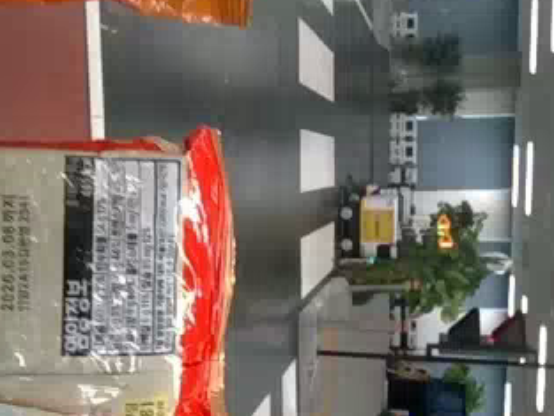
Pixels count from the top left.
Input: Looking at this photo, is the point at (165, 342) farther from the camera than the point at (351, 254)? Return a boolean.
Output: False
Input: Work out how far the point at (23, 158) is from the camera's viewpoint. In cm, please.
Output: The camera is 18.9 cm from the point at (23, 158).
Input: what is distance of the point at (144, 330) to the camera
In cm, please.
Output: Around 19.7 cm.
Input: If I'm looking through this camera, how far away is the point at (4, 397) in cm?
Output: The point at (4, 397) sits about 18.4 cm away.
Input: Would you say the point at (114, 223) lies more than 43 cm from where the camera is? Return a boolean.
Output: False
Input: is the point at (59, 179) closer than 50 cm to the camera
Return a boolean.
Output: True
